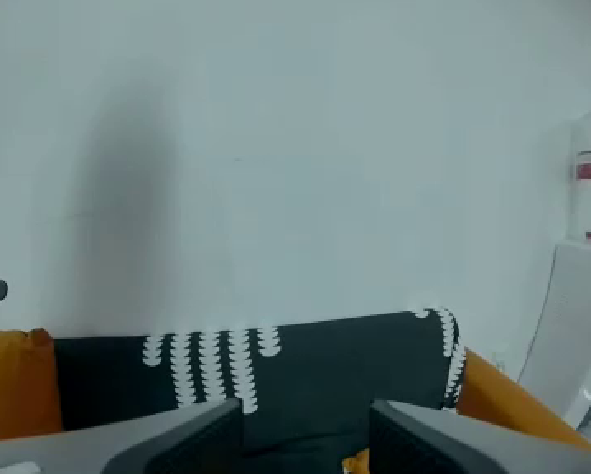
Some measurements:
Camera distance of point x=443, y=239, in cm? Looks like 58.2 centimeters.
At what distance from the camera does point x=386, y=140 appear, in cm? The camera is 53.5 centimeters from point x=386, y=140.
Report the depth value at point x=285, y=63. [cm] It's roughly 49.1 centimeters from the lens.
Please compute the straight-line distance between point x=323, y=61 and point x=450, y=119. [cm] Close to 33.3 centimeters.
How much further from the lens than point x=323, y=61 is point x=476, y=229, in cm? Estimated 9.5 centimeters.
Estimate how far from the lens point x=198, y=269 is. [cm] Its depth is about 51.7 centimeters.
